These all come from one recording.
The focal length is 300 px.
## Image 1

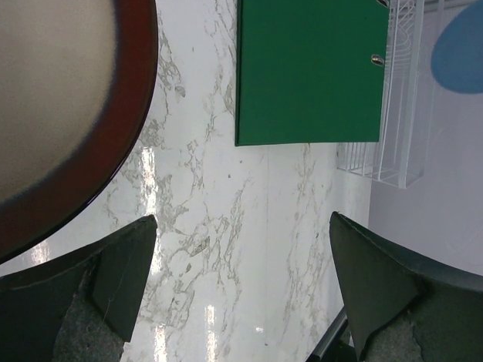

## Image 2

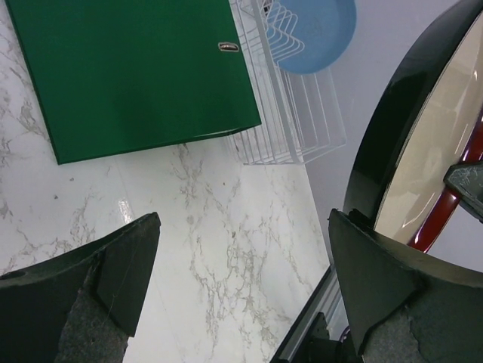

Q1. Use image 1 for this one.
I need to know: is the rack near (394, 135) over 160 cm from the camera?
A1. nope

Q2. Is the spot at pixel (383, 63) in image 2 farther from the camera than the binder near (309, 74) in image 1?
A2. yep

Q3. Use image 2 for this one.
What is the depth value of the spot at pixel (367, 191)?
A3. around 11.6 cm

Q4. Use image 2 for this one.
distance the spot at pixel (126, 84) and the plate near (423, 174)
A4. around 30.2 cm

